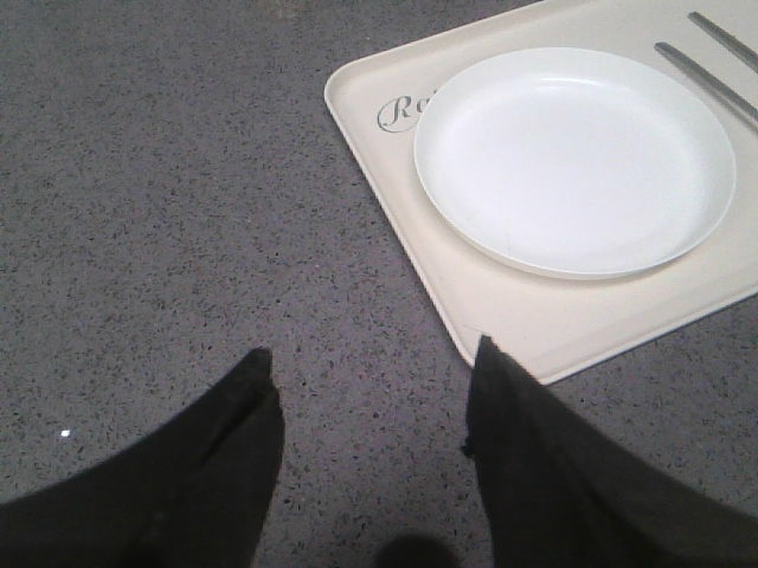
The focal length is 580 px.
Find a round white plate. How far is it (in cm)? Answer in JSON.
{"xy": [572, 160], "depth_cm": 36.2}
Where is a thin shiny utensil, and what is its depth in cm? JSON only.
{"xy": [719, 34], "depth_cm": 42.2}
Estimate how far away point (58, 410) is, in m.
0.295
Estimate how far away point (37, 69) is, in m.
0.458
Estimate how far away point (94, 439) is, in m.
0.285
